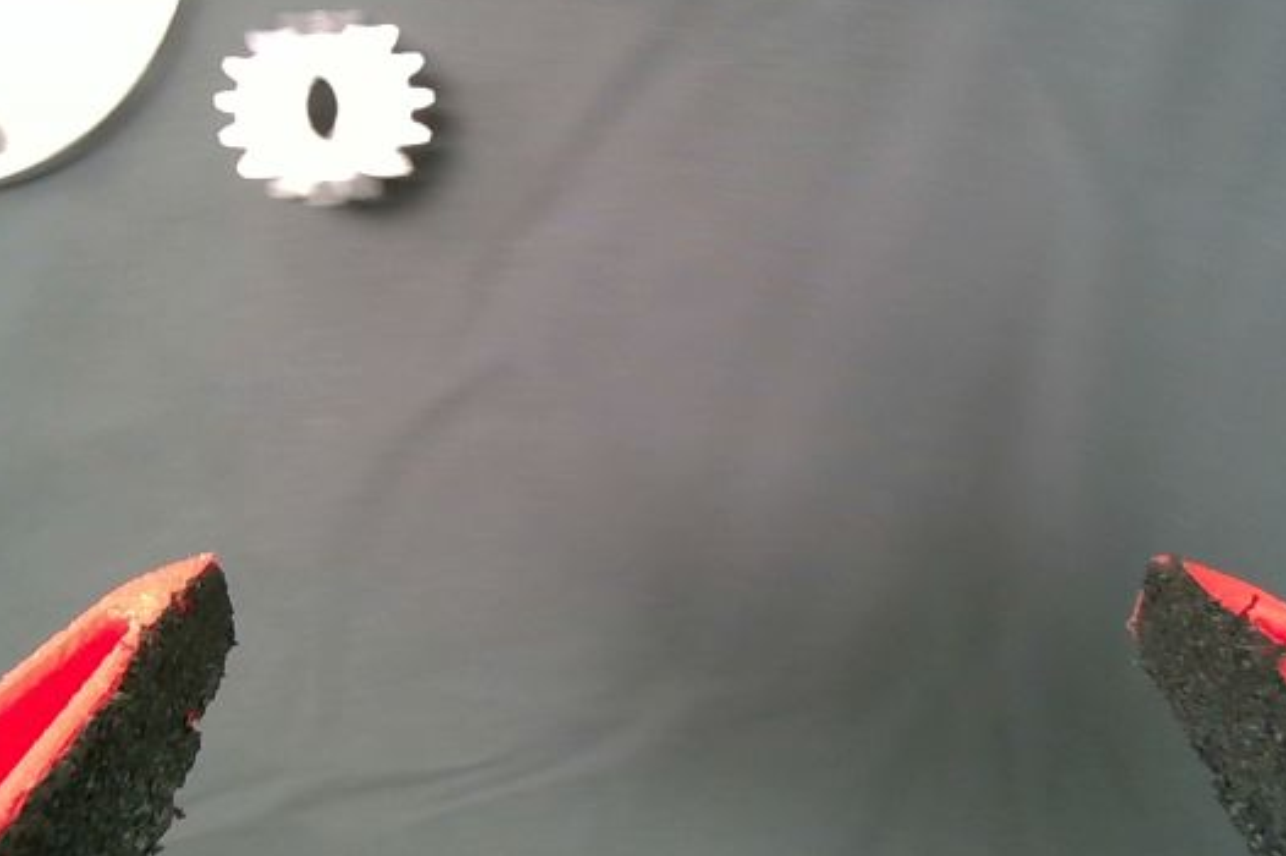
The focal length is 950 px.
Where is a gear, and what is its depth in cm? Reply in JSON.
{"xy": [321, 106], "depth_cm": 21.9}
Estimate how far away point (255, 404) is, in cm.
23.9
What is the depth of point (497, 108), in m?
0.225
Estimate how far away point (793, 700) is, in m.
0.235
